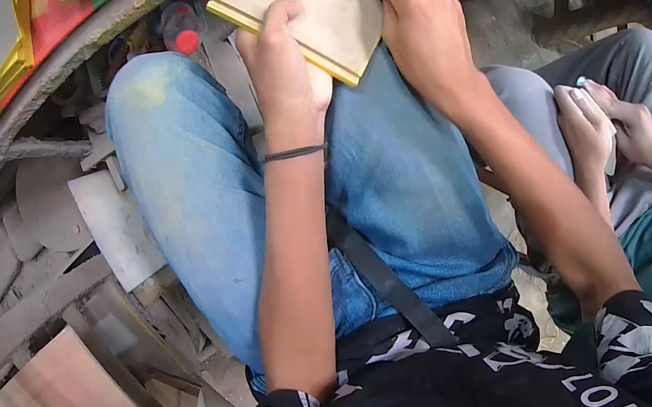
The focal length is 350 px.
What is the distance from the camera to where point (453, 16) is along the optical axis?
22.9 centimetres

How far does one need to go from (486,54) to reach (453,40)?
849 millimetres

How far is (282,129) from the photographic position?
9.89 inches

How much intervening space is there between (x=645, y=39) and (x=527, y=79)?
0.327 m

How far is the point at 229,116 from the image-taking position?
0.322m

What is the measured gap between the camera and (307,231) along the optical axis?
283 millimetres

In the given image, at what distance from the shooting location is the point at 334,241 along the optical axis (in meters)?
0.383

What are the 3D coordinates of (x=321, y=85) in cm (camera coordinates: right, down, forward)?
(-0.6, -9.3, 26.8)

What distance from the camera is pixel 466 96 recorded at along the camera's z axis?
23.8 cm

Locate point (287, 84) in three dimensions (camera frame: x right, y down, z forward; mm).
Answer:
(-29, -82, 234)

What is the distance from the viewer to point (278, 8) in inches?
9.01

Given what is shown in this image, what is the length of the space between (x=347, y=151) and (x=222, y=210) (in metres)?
0.130

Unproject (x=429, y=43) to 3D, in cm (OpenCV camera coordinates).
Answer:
(7.1, -11.8, 23.0)

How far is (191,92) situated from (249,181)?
9.9cm

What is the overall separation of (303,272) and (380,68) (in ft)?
0.610

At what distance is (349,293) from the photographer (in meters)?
0.347

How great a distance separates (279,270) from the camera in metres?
0.282

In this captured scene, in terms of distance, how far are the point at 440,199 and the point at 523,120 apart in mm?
184
